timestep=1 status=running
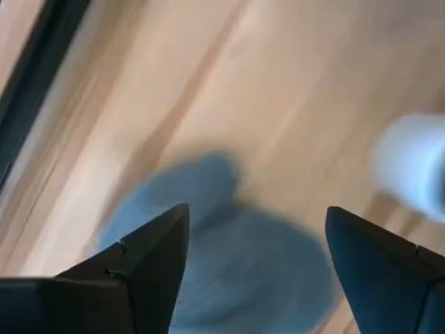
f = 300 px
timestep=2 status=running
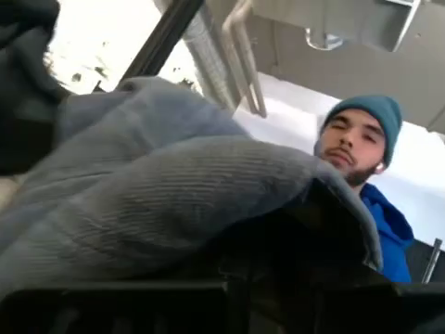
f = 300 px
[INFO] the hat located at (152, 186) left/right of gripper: left
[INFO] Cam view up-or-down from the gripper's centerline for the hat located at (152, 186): up
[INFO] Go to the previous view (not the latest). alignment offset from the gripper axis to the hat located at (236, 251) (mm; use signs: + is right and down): [-12, +114]
